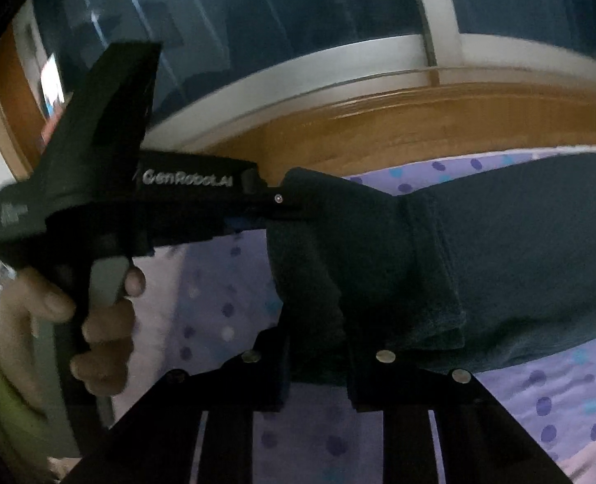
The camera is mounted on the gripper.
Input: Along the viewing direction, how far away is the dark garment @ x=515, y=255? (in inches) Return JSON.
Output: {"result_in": 4.7}
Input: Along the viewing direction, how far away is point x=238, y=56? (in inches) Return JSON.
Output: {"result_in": 10.0}
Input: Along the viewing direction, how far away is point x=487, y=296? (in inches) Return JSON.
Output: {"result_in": 4.5}
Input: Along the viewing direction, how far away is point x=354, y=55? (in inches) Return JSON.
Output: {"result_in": 9.4}
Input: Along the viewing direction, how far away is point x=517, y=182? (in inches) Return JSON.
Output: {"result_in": 5.6}
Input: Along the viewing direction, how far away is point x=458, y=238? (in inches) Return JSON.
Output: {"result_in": 5.5}
